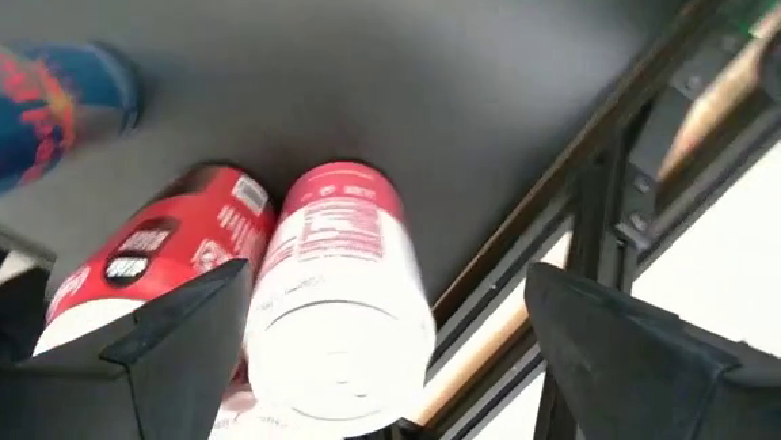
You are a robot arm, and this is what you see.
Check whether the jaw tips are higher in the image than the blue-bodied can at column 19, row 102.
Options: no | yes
no
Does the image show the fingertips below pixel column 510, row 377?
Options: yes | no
no
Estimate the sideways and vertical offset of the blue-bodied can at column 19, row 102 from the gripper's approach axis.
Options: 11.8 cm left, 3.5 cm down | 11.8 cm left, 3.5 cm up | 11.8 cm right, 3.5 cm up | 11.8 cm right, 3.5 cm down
11.8 cm left, 3.5 cm up
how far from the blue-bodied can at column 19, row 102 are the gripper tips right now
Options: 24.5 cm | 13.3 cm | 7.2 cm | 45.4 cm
13.3 cm
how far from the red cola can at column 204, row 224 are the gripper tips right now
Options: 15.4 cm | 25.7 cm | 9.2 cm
9.2 cm
